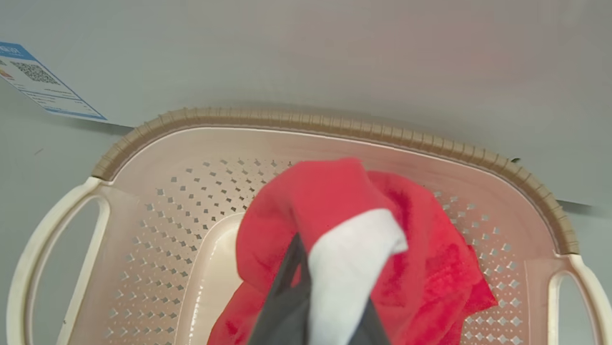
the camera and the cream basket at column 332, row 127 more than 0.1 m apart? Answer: Yes
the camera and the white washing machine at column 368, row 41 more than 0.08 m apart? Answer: Yes
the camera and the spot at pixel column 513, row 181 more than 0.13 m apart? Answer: Yes
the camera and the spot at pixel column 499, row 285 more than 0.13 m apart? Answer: Yes
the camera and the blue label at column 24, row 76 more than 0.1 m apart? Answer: Yes
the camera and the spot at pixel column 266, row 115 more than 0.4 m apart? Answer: No
